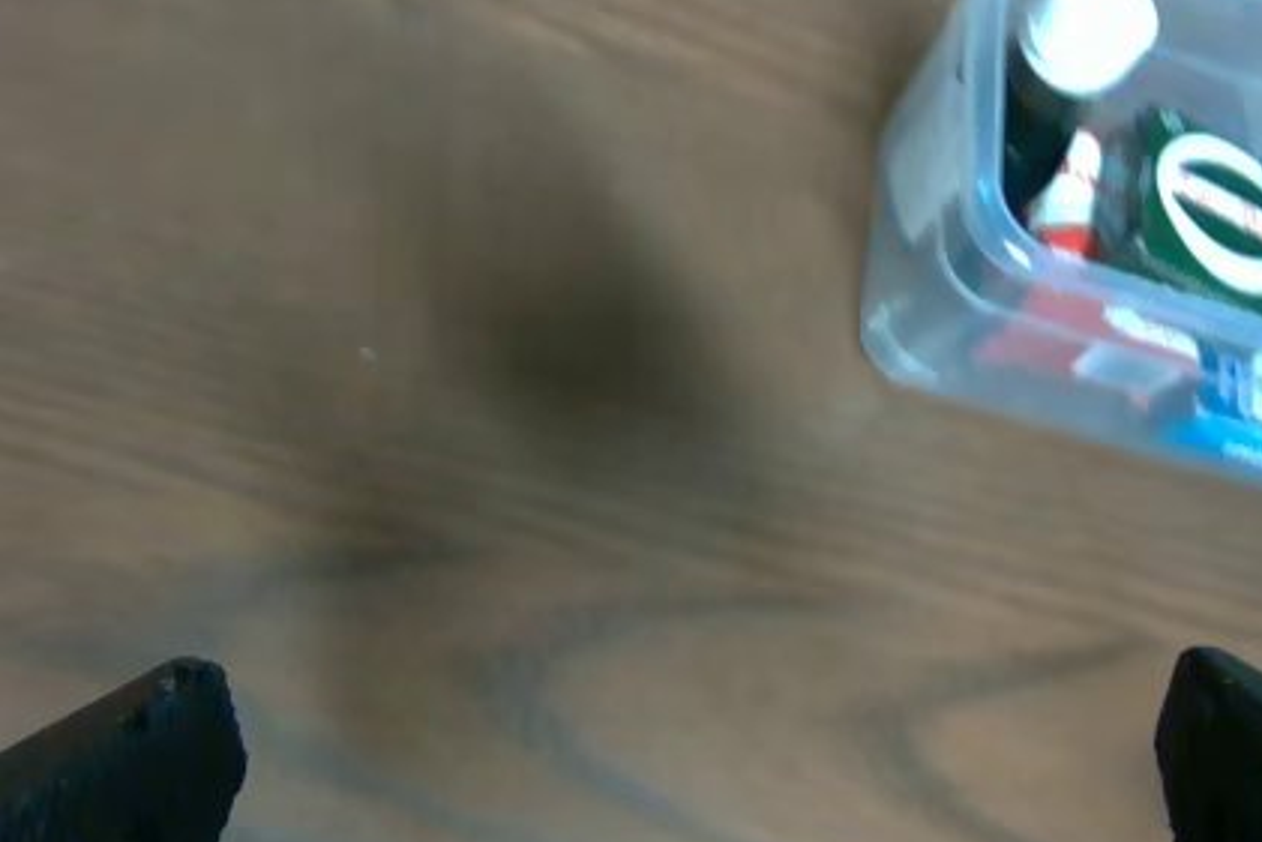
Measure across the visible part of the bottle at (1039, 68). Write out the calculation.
Physical size ≈ 2.7 cm
Opposite edges: (1011, 47), (1090, 106)
Apparent size = √((1090 - 1011)² + (106 - 47)²) = 99 px
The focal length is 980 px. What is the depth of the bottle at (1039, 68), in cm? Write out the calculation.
Distance from the camera = focal length · physical size / apparent size = 980 · 2.7 / 99 = 26.7 cm
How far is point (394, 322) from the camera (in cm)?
29.6
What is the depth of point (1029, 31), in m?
0.264
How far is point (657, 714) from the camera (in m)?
0.272
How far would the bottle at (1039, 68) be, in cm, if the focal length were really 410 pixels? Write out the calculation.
Distance from the camera = focal length · physical size / apparent size = 410 · 2.7 / 99 = 11.2 cm
